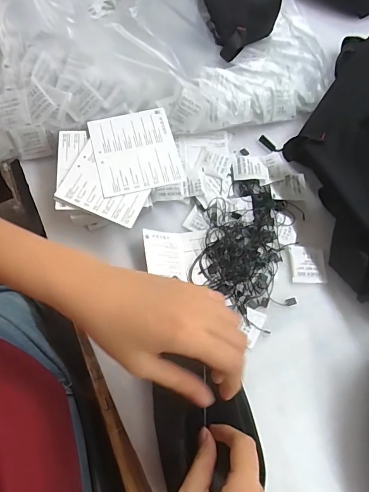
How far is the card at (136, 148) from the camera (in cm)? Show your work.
Endpoints: (94, 160), (175, 143)
Physical size ≈ 9.1 cm
Size in the image = sqrt((175 - 94)^2 + (160 - 143)^2) = 83 px
Focal length ≈ 380 px
Depth = focal length * physical size / size in the image = 380 * 9.1 / 83 = 41.7 cm
